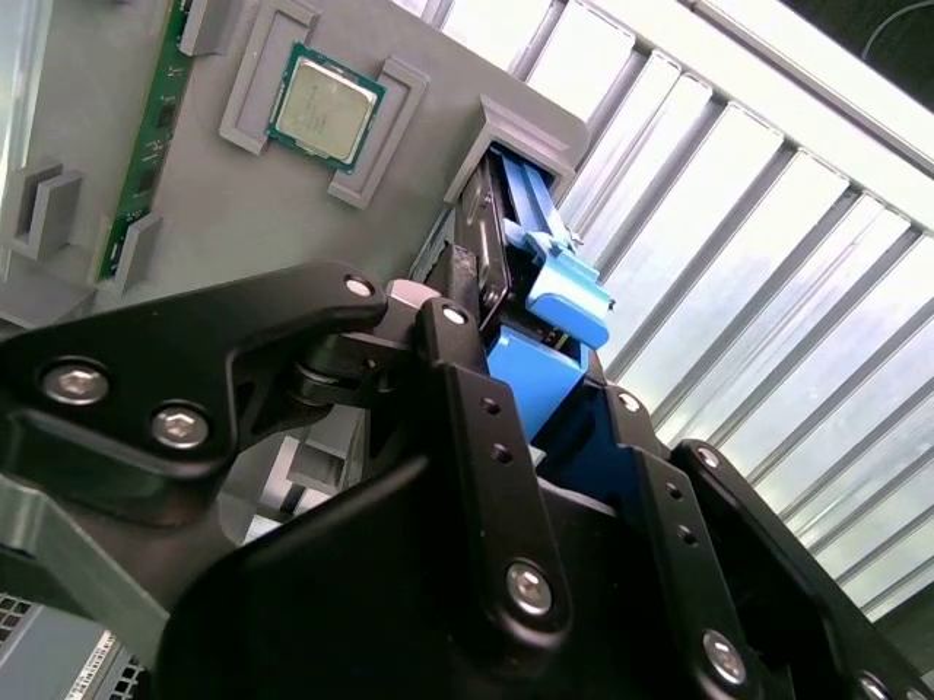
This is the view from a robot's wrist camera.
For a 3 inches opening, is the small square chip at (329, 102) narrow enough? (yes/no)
yes
